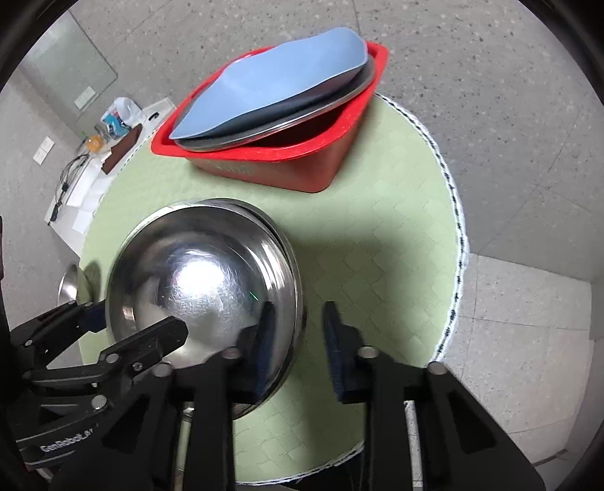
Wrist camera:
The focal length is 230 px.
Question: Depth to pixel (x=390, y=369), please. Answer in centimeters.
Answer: It's roughly 6.8 cm from the lens.

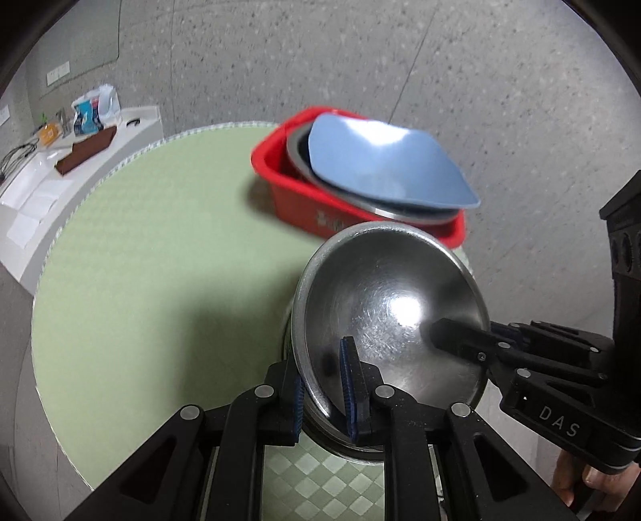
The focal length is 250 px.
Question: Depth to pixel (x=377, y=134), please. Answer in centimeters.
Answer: It's roughly 33.4 cm from the lens.

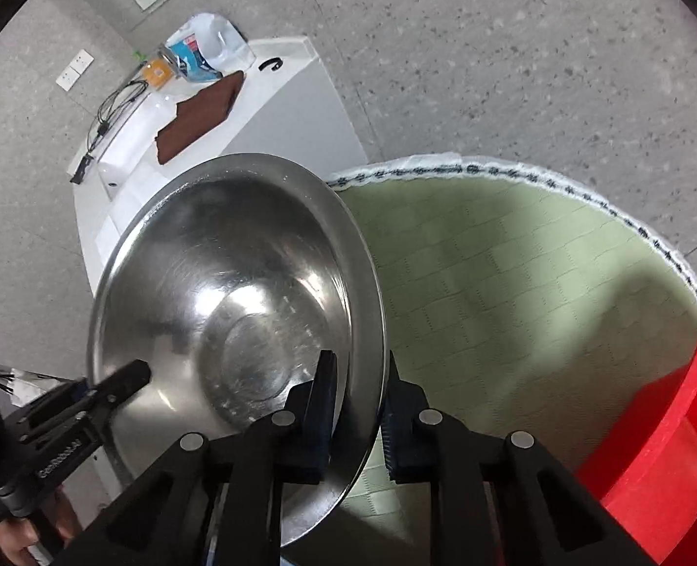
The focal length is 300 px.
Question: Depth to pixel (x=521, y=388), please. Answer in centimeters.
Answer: It's roughly 13.2 cm from the lens.

